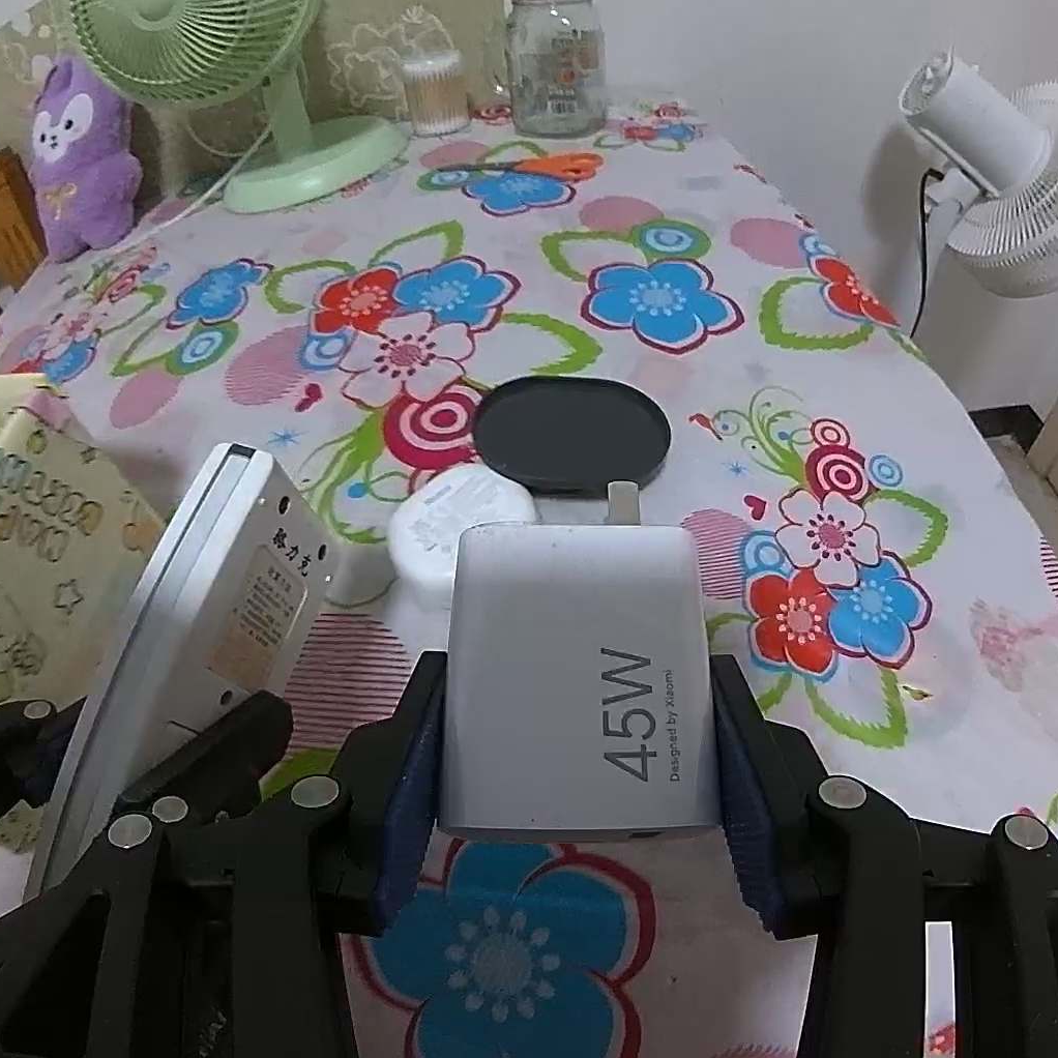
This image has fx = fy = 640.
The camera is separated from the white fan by 18.4 in.
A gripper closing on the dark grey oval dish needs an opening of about 2.9 in.
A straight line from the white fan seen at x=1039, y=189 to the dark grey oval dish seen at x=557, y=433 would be 24.1 in long.
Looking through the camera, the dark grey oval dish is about 9.5 in away.
